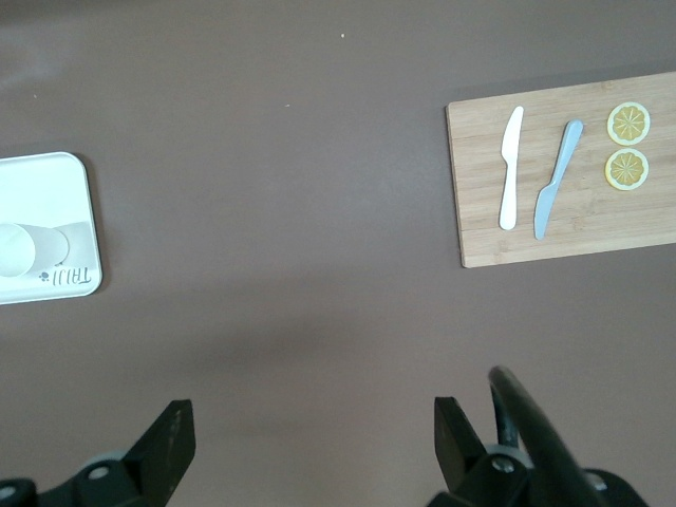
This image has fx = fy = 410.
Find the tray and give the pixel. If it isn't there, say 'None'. 63,180
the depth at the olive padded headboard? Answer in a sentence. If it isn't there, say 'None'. None
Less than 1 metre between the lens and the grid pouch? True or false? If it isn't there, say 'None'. None
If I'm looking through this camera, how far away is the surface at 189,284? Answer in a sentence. From the viewpoint of this photo, the surface at 189,284 is 0.628 metres away.
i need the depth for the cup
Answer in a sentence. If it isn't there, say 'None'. Relative to the camera, the cup sits at a depth of 0.571 metres.
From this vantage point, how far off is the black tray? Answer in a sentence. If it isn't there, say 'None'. None
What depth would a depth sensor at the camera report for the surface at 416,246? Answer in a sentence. The depth at the surface at 416,246 is 0.610 metres.
